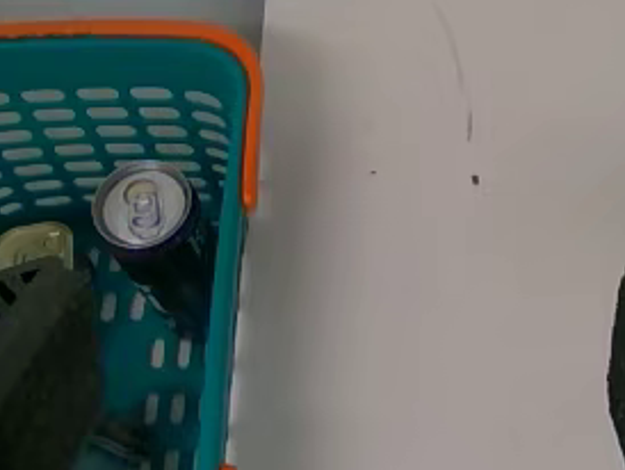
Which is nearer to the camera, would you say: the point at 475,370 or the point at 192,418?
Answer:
the point at 475,370
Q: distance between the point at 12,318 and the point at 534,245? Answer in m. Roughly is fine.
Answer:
0.40 m
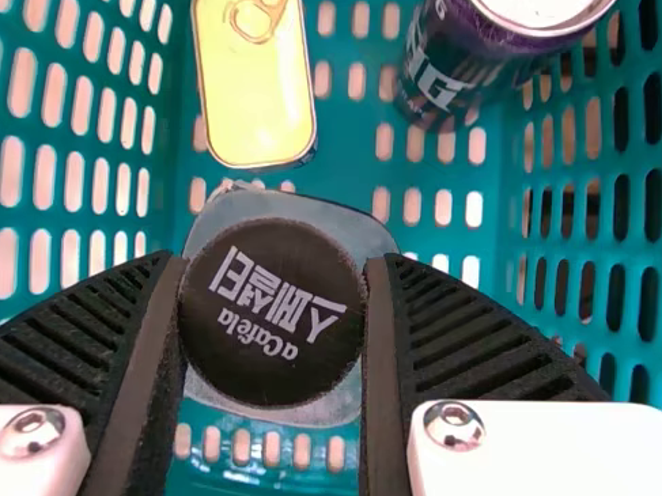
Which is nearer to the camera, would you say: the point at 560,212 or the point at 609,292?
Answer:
the point at 609,292
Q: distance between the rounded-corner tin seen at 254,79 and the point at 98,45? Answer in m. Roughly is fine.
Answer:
0.07 m
